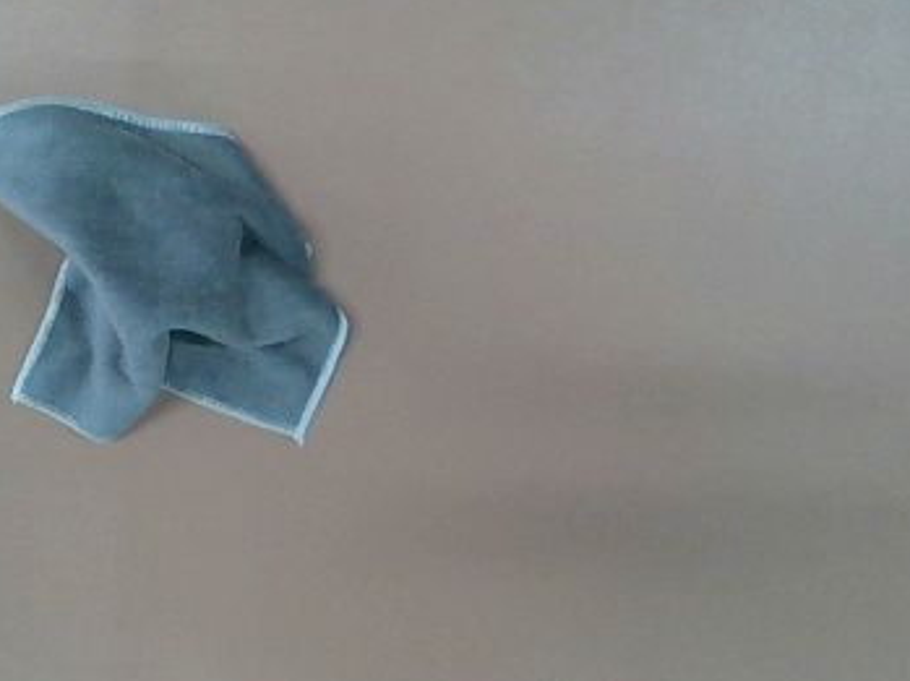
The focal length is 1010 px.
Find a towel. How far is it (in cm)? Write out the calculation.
Pixel: (189, 298)
Opposite edges: (147, 406), (151, 119)
Size in the image = sqrt((151 - 147)^2 + (406 - 119)^2) = 287 px
Physical size: about 15.9 cm
Distance from the camera = focal length * physical size / size in the image = 1010 * 15.9 / 287 = 56.0 cm
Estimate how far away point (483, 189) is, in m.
0.575
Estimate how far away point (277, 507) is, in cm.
61.1
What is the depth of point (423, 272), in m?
0.585
